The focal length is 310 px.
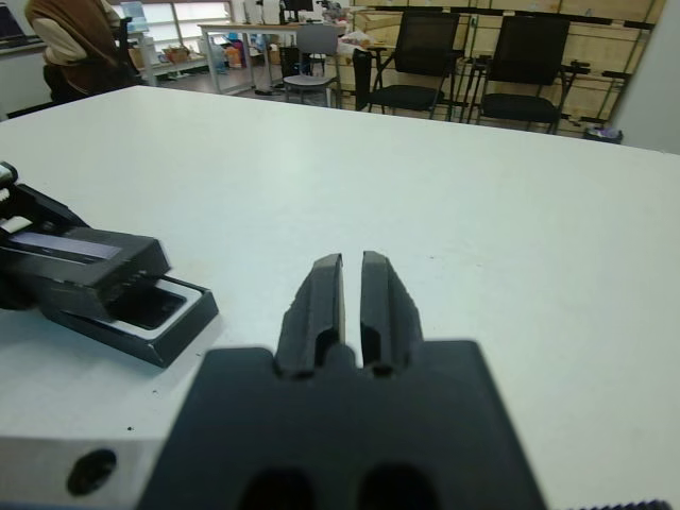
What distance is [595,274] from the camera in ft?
0.844

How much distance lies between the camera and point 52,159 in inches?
17.73

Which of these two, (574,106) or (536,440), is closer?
(536,440)

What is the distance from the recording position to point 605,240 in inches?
11.75

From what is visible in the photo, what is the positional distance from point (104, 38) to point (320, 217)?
222.8 cm

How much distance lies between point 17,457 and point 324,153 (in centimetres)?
45.0

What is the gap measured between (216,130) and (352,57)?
2.195m

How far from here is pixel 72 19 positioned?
1.498m

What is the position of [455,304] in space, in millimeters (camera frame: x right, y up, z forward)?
(75, -23, 227)

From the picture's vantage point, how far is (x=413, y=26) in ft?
7.357

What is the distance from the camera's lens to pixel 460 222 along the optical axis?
12.63 inches

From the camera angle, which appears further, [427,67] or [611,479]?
[427,67]

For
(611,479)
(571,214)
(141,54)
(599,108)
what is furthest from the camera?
(141,54)

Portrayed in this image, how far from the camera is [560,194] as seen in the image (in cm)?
37.7

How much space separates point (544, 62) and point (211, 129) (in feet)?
7.833

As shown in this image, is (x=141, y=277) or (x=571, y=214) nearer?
(x=141, y=277)

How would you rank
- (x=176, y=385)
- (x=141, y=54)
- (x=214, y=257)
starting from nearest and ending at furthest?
(x=176, y=385) < (x=214, y=257) < (x=141, y=54)

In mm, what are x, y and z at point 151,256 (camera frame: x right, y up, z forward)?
(-125, 10, 197)

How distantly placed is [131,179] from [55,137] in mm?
303

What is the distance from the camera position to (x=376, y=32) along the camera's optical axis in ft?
8.265

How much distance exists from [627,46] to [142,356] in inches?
118.73

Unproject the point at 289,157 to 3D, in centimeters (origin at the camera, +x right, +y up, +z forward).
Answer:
(-9.0, 17.0, 46.6)

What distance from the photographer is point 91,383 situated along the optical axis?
176mm
